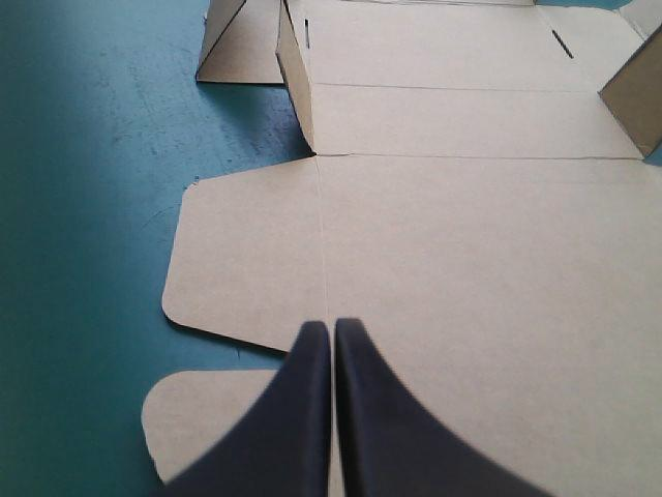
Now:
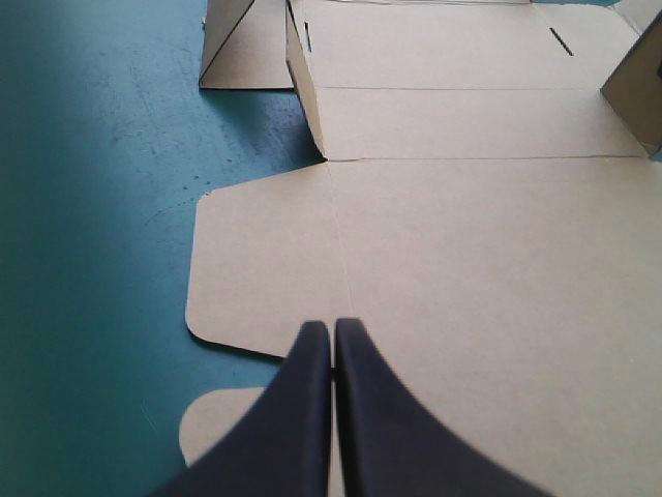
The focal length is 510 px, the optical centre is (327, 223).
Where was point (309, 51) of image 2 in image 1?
[307, 47]
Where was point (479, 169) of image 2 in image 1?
[468, 168]
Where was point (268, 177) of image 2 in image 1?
[258, 174]
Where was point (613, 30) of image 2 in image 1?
[616, 33]
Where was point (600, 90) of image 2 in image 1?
[598, 93]
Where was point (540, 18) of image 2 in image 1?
[542, 19]
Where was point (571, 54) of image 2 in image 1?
[571, 56]
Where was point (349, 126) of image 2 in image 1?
[341, 125]
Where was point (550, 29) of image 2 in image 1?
[552, 31]
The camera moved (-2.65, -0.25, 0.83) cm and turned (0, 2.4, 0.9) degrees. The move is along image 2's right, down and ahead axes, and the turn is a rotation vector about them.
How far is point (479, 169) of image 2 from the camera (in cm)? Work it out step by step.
In image 1: (468, 168)
Lens distortion: small
Without the rotation = (468, 168) rotated by (0, -2.4, -0.9) degrees = (444, 167)
Parallax in x = 444 - 479 = -35 px
Pixels from centre = 444 - 327 = 117 px
Depth = (focal length * move right - pixels from centre * move ahead) / parallax = (510 * (-2.65) - 117 * 0.83) / (-35) = (-1351.5 - 97.11) / (-35) = -1448.61 / (-35) = 41.4 cm
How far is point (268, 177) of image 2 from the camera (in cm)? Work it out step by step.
In image 1: (258, 174)
Lens distortion: small
Without the rotation = (258, 174) rotated by (0, -2.4, -0.9) degrees = (235, 175)
Parallax in x = 235 - 268 = -33 px
Pixels from centre = 235 - 327 = -92 px
Depth = (focal length * move right - pixels from centre * move ahead) / parallax = (510 * (-2.65) - (-92) * 0.83) / (-33) = (-1351.5 - (-76.36)) / (-33) = -1275.14 / (-33) = 38.6 cm
